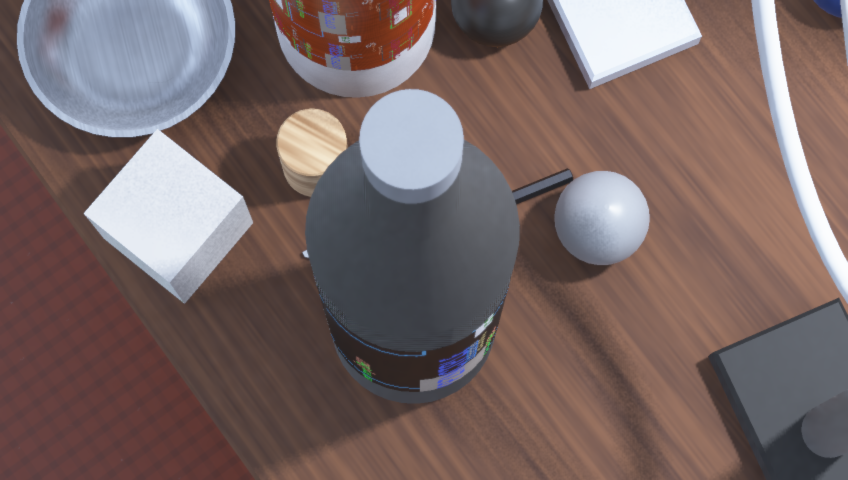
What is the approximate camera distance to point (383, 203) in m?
0.52

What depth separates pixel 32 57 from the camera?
796mm

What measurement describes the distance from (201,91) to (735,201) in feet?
0.83

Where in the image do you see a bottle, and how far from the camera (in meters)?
[412,250], 0.556 meters

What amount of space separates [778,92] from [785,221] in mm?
170

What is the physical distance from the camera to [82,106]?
2.621 ft

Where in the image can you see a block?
[170,216]

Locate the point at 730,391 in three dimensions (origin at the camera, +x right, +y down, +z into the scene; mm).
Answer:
(137, 68, 767)

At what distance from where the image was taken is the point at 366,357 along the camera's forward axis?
67.5 centimetres

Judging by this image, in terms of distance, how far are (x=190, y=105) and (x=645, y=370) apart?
0.24 m

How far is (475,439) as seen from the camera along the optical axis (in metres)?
0.78

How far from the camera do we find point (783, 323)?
77.3 cm

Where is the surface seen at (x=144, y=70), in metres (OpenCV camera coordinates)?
(-0.132, -0.080, 0.809)

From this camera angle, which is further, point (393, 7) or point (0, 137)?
point (0, 137)

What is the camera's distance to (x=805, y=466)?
758 millimetres

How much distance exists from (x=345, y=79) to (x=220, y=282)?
11.0cm

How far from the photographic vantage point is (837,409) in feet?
2.29

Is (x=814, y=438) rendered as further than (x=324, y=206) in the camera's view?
Yes

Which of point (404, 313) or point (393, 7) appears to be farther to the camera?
point (393, 7)
